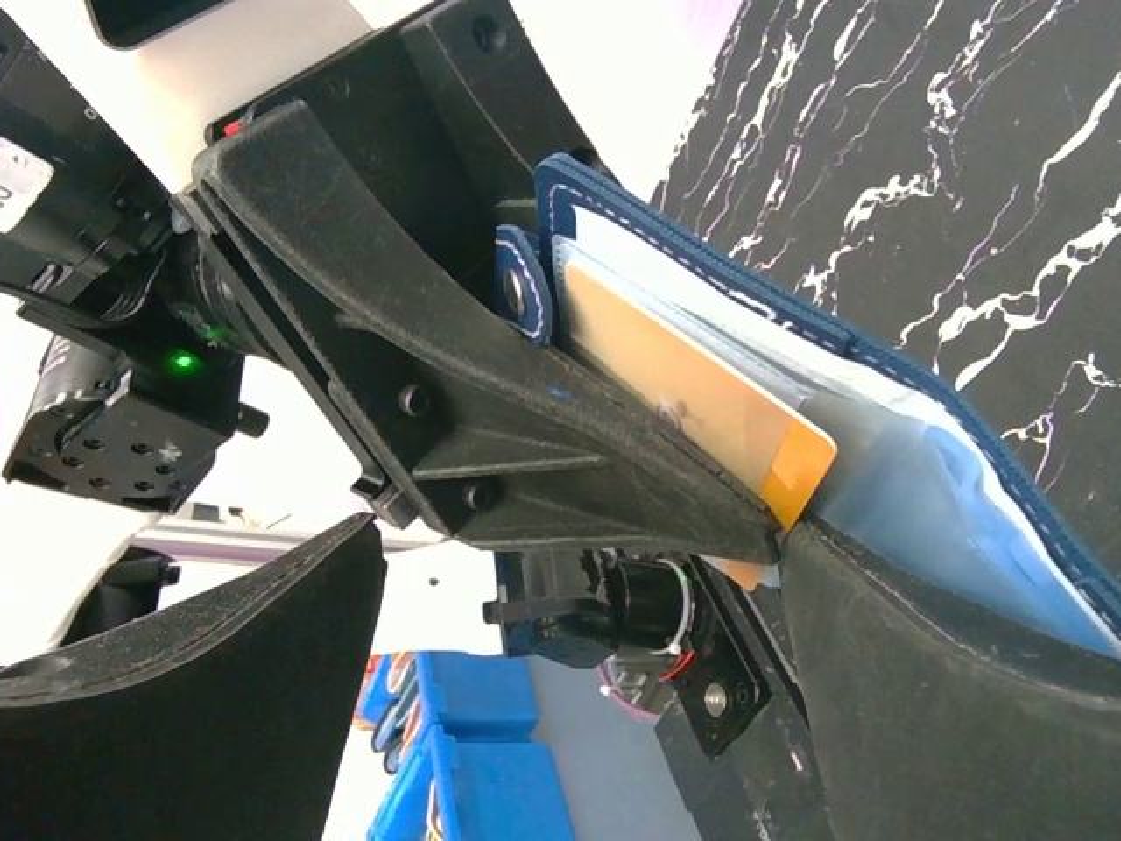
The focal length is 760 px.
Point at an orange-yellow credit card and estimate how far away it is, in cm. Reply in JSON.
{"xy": [771, 447], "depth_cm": 13.0}
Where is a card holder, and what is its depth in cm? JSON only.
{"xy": [930, 494], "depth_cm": 11.1}
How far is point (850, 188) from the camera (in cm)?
46.1
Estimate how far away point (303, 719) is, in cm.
10.4
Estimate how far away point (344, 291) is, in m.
0.134
